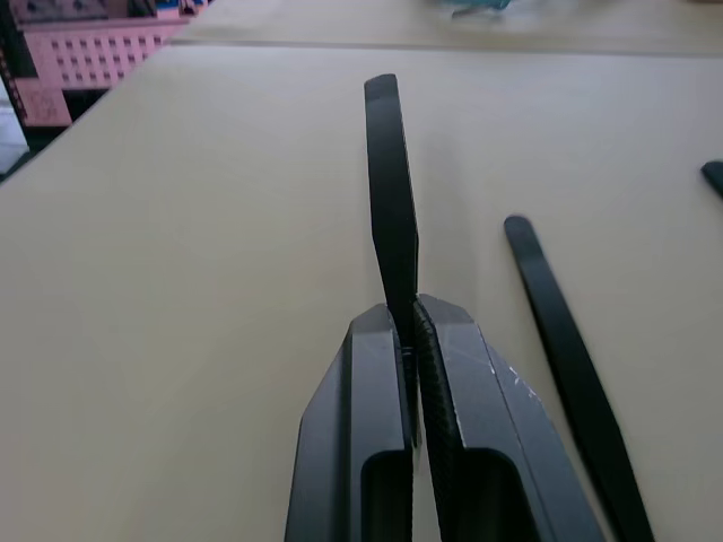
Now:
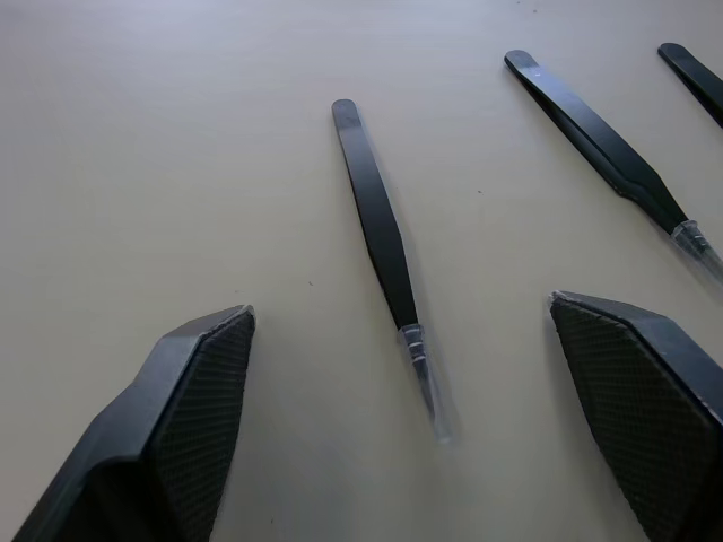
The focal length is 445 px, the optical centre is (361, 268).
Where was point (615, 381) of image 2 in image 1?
on the gripper
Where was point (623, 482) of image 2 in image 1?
on the gripper
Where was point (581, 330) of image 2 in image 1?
on the gripper
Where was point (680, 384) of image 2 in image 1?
on the gripper
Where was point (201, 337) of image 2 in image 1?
on the gripper
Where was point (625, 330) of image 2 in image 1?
on the gripper
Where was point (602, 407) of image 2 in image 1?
on the gripper
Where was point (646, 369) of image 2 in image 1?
on the gripper
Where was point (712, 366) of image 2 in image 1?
on the gripper
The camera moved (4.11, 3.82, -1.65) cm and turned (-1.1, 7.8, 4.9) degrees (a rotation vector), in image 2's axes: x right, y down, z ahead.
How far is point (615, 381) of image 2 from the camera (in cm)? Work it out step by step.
Same point in image 1: it moves with the camera, so can't triangulate
Depth by eye ≈ 7.6 cm
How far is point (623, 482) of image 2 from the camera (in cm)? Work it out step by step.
Same point in image 1: it moves with the camera, so can't triangulate
Depth by eye ≈ 7.7 cm
